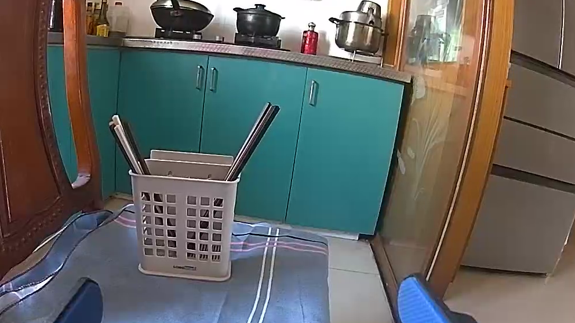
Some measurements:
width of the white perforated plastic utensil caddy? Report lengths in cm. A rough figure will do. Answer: 13 centimeters
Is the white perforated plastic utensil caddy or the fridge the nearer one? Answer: the white perforated plastic utensil caddy
